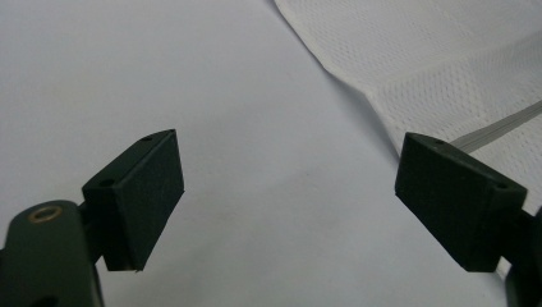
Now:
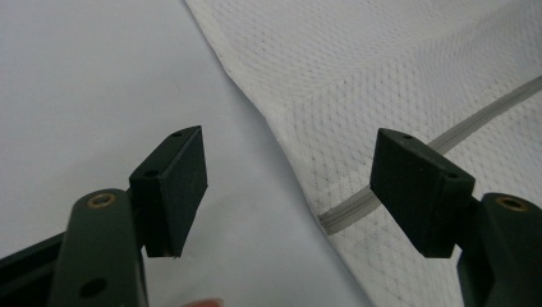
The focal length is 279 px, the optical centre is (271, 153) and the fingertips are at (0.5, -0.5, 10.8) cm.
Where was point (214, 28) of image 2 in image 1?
[312, 41]
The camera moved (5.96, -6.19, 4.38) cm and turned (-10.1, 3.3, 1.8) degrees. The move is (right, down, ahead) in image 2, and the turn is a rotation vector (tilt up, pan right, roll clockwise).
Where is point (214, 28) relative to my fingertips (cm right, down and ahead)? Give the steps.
Match in image 1: (312, 41)
Lens distortion: small
Without the rotation = (312, 41) rotated by (10.1, -3.3, -1.8) degrees = (294, -21)
Parallax in x = 294 − 214 = 80 px
Pixels from centre = 294 − 271 = 23 px
Depth = (focal length × move right − pixels from centre × move ahead) / parallax = (279 × 5.96 − 23 × 4.38) / 80 = (1662.84 − 100.74) / 80 = 1562.1 / 80 = 19.5 cm
Right of the camera = (x − centre x) × depth / focal length = (214 − 271) × 19.5 / 279 = -4.0 cm
Down from the camera = (y − centre y) × depth / focal length = (28 − 153) × 19.5 / 279 = -8.7 cm
Offset = (right, down, depth) − fingertips = (-4.0, -8.7, 19.5) − (0.5, -0.5, 10.8) = (-4.5, -8.2, 8.7) cm
Between the fingers? no
